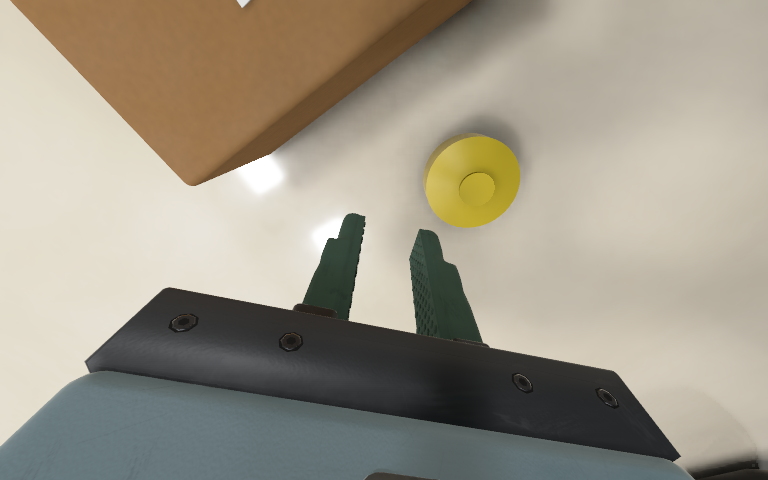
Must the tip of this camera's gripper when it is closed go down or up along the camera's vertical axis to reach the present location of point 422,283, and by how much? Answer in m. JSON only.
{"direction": "down", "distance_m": 0.020}

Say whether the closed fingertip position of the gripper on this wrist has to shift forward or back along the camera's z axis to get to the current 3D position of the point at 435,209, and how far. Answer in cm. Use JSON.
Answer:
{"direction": "forward", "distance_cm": 15.2}

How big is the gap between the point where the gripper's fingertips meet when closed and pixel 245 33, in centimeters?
13.5

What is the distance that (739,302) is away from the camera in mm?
388

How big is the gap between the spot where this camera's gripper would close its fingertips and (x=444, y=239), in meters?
0.219

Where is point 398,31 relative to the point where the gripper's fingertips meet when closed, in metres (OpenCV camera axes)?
(0.006, -0.122, 0.014)

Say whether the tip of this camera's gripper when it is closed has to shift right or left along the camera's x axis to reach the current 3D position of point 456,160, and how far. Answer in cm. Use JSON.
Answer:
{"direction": "right", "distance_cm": 6.9}

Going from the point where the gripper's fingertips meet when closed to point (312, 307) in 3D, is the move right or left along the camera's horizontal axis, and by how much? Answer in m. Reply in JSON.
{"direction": "left", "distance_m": 0.022}

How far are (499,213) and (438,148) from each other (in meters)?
0.096

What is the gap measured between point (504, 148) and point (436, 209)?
8.8 cm

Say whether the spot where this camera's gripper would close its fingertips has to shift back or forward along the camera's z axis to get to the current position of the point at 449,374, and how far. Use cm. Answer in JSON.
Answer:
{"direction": "back", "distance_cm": 9.4}

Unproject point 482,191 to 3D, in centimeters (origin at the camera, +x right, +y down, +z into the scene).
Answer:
(9.7, -4.8, 27.8)

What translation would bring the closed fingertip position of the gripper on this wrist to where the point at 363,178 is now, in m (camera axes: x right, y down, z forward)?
(-0.026, -0.070, 0.175)

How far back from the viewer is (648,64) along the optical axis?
0.271 meters

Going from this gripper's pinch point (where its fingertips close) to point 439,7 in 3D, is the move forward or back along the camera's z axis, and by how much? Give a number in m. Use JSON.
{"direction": "forward", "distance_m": 0.029}

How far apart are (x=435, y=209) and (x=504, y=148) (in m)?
0.089

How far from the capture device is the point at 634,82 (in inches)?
10.93

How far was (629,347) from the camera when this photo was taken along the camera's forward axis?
1.411 feet

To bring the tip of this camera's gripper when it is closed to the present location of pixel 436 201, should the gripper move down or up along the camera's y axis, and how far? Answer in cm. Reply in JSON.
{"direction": "up", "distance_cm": 4.0}

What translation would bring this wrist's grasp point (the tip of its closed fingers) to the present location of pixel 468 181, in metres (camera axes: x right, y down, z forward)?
(0.080, -0.056, 0.121)
